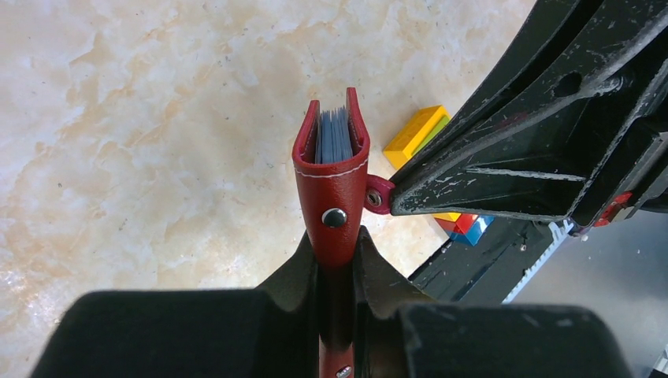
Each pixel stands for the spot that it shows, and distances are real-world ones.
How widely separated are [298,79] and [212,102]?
73mm

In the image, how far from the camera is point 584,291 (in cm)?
50.2

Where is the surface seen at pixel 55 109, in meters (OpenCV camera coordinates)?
(-0.183, -0.051, 0.216)

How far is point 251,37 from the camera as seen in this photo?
0.267 m

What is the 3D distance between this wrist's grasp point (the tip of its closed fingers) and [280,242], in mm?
154

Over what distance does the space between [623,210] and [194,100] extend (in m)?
0.263

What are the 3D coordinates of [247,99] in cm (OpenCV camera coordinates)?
(-7.3, -7.1, 26.9)

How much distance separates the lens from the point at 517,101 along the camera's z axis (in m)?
0.127

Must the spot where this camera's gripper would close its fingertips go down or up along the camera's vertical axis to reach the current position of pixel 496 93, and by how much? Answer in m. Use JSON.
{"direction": "up", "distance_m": 0.057}

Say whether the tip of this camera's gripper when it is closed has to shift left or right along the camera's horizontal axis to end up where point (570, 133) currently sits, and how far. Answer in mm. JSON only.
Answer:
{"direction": "right", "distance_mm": 96}

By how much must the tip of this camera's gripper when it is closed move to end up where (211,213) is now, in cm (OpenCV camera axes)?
(-10.0, -0.1, 11.5)

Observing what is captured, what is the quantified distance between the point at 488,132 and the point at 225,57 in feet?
0.688

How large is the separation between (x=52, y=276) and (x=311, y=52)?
0.250m

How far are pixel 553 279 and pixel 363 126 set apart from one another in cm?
48.2

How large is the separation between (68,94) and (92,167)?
49 millimetres

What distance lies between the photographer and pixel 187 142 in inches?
9.95

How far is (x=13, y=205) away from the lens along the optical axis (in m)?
0.211

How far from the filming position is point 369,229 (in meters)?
0.331

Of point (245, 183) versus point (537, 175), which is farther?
point (245, 183)

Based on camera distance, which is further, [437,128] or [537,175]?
[437,128]

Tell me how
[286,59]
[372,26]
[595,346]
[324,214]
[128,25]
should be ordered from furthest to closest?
[372,26], [286,59], [128,25], [324,214], [595,346]

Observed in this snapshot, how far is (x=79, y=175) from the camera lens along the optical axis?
224 millimetres

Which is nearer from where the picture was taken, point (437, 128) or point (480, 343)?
point (480, 343)

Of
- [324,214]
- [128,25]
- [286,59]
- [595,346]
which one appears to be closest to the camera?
[595,346]

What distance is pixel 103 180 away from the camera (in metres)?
0.231

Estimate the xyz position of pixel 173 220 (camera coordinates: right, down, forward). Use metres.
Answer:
(-0.124, 0.023, 0.253)

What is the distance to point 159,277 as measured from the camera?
0.251 m
